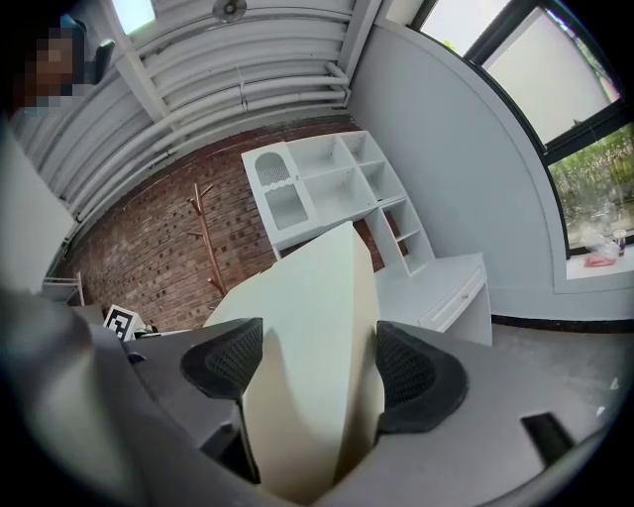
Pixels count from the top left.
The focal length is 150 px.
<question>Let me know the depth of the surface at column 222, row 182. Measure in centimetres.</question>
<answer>approx. 110.5 centimetres</answer>
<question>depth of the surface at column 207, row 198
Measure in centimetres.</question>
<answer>approx. 106.6 centimetres</answer>
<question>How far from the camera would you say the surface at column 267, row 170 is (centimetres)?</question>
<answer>approx. 86.6 centimetres</answer>
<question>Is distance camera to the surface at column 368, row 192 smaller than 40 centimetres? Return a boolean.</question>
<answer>false</answer>
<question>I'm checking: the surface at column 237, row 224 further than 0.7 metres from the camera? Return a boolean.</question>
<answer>true</answer>
